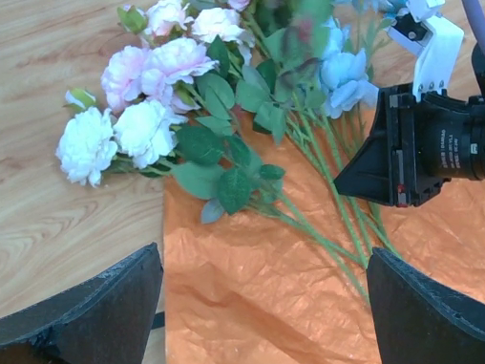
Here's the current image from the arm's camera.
Input: Please tell me the depth of the pink bloom near (124, 69) as seen from the camera. I need it in inches.
Output: Roughly 15.9 inches
Input: Looking at the image, is the pink bloom near (124, 69) situated on the gripper's left or right?
Output: Left
